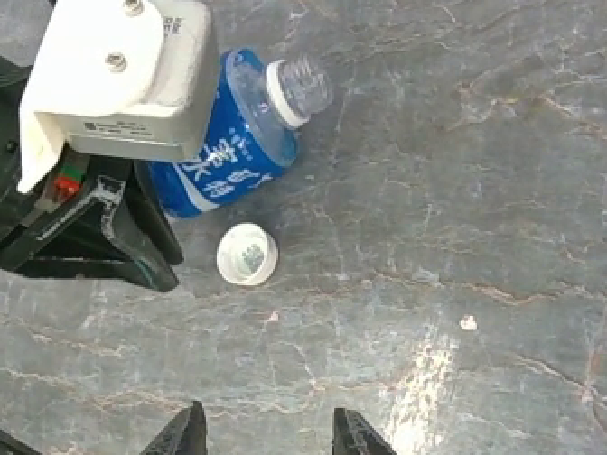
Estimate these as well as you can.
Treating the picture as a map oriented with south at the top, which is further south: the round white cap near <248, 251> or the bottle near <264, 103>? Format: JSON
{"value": "the bottle"}
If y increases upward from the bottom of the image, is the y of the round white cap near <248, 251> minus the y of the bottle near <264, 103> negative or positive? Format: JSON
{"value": "negative"}
